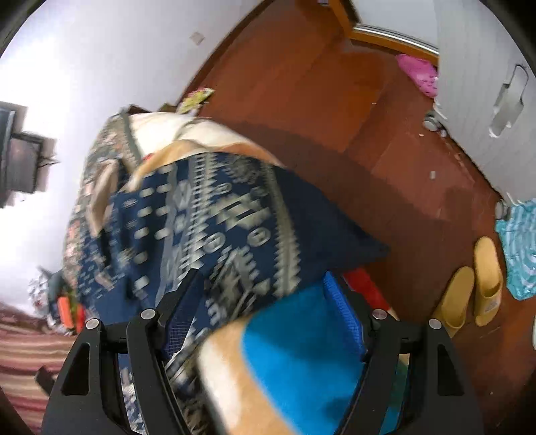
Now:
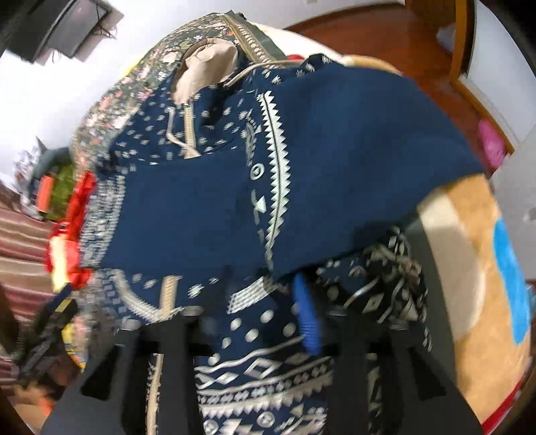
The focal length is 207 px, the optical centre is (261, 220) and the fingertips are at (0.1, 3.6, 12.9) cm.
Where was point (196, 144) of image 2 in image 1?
[108, 281]
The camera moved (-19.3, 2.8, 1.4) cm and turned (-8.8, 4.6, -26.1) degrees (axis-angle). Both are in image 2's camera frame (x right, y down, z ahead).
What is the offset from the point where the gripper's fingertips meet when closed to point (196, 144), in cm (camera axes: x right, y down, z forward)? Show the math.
Match in image 1: (108, 281)
Lens distortion: too large to triangulate
Depth by eye ≈ 21.6 cm
Right of the camera ≈ -7.4 cm
Down from the camera ≈ -8.7 cm
From the fingertips = (right, down, depth) - fingertips = (-7.4, -8.7, 21.6) - (0.1, 3.6, 12.9) = (-7.5, -12.3, 8.7) cm
Is that point where the fingertips would close? no
